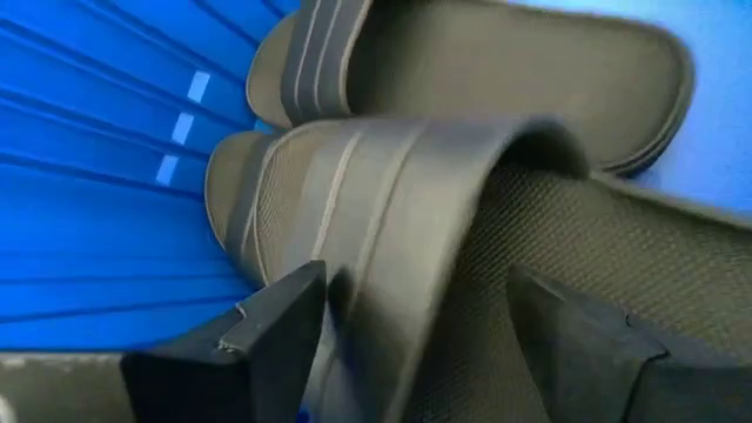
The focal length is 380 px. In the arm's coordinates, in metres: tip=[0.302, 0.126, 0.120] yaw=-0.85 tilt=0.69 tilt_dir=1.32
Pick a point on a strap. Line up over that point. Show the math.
Strap: at (330, 21)
Spot straight below the gripper: (414, 281)
Error right in the image ≈ -0.064 m
Error up in the image ≈ 0.143 m
Image right, in the arm's axes = (cos(yaw), sin(yaw)) = (cos(-0.85), sin(-0.85)) = (0.660, -0.751)
Image up, in the arm's axes = (-sin(yaw), cos(yaw)) = (0.751, 0.660)
Move = error right · image right + error up · image up = -0.064 · (0.660, -0.751) + 0.143 · (0.751, 0.660) = (0.065, 0.142) m
New position = tip + move = (0.302, 0.126) + (0.065, 0.142) = (0.367, 0.268) m
Length of the move = √(0.065² + 0.142²) = 0.156 m
Lined up before the move (within 0.02 m)? 0.156 ≥ 0.02, so no
